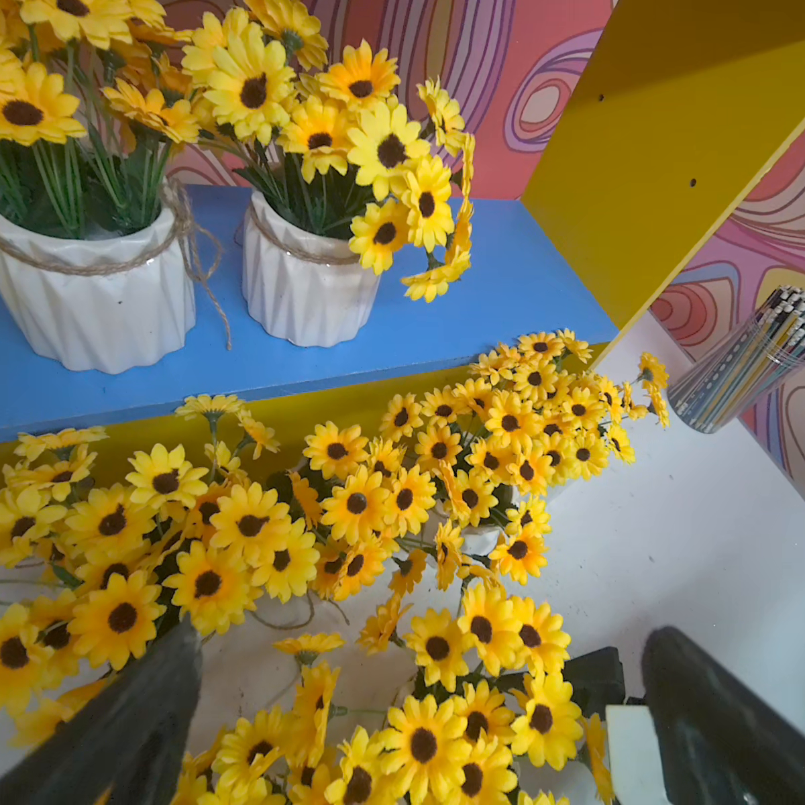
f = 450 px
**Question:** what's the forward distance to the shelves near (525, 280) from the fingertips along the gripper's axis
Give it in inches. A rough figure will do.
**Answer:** 15 inches

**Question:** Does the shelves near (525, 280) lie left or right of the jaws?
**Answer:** right

